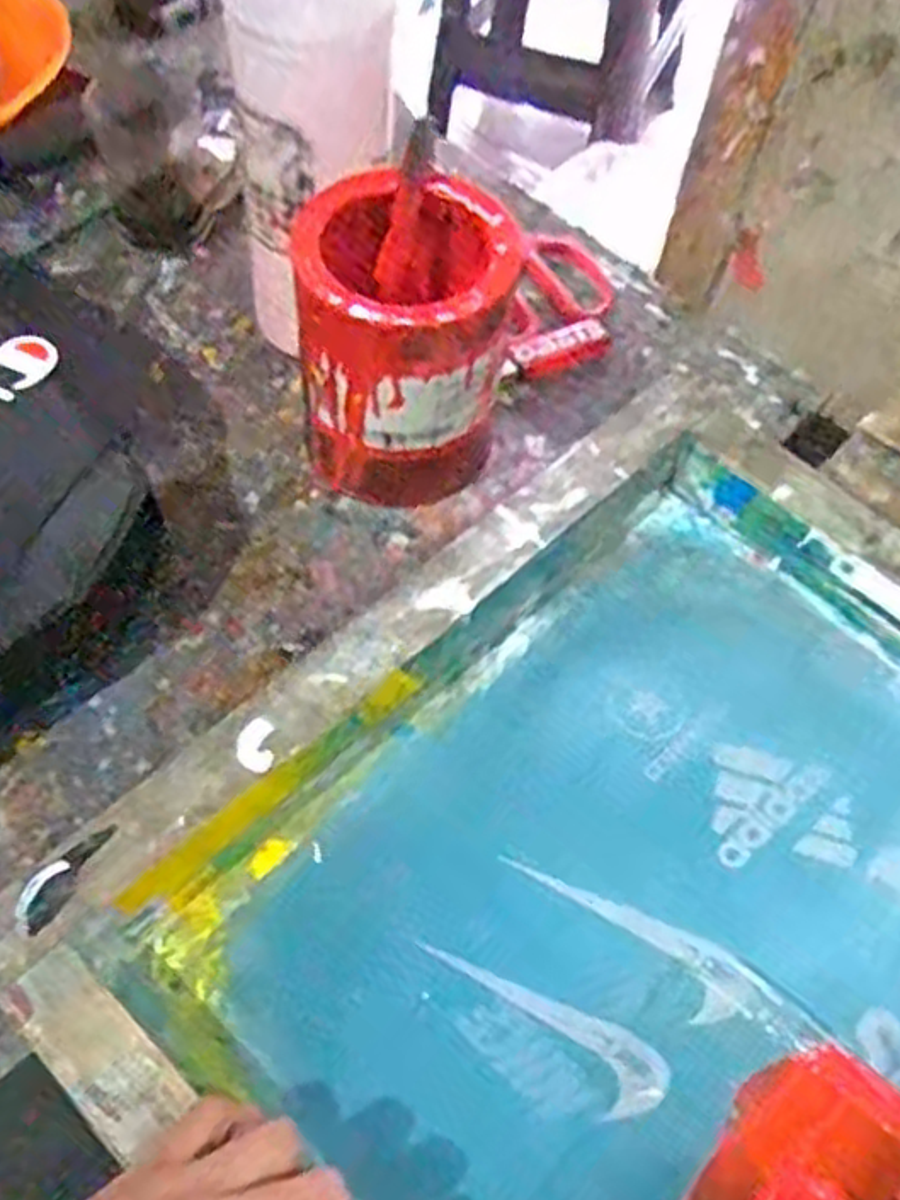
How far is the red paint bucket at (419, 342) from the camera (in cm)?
56.2
